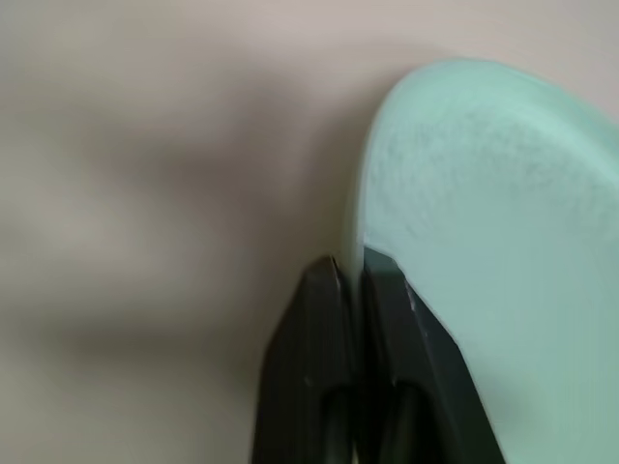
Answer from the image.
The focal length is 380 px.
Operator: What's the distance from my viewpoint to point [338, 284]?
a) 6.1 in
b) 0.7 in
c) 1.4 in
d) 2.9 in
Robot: d
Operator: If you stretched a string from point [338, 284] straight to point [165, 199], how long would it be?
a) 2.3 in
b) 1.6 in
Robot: a
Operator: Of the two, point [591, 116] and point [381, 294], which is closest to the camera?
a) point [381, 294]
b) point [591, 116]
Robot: a
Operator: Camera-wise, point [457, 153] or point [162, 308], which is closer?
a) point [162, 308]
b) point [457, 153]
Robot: a
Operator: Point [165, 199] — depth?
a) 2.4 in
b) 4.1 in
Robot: b
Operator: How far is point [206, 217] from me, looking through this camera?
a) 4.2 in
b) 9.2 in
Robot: a
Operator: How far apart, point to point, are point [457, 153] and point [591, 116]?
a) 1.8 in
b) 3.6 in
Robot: b
